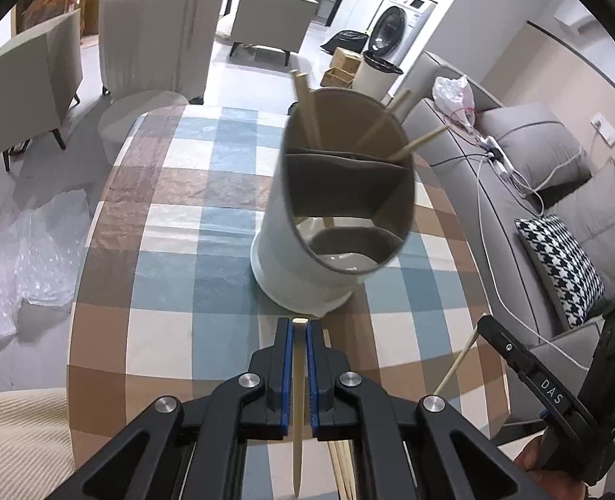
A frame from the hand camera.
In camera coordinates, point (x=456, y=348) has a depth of 32 cm.
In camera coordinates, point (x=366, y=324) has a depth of 29 cm.
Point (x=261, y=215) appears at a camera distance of 32 cm.
